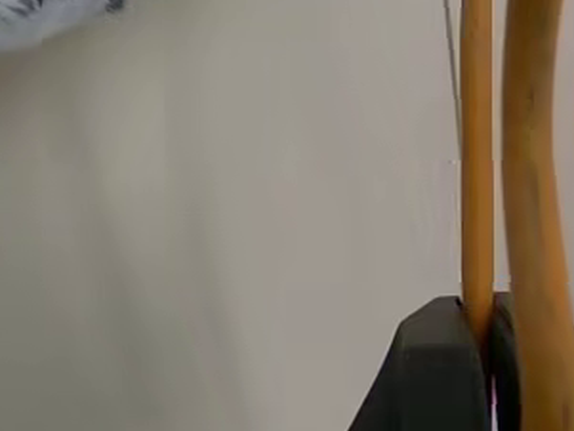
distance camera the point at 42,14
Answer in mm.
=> ~148 mm.
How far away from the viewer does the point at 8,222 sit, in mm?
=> ~176 mm.
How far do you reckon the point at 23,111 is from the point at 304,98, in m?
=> ~0.085 m.
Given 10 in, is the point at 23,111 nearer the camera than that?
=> Yes.
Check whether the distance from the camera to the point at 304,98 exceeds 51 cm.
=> No.
